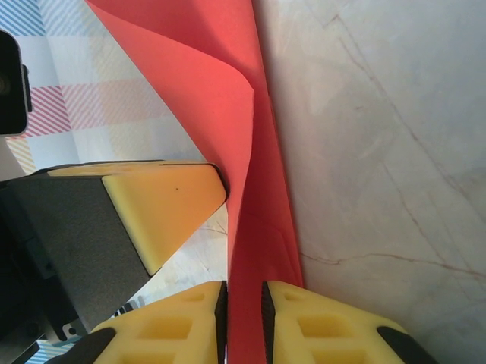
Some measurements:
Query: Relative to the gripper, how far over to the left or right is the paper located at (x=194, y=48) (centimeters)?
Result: left by 1.6 cm
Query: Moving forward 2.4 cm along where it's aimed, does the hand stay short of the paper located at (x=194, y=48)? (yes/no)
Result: yes
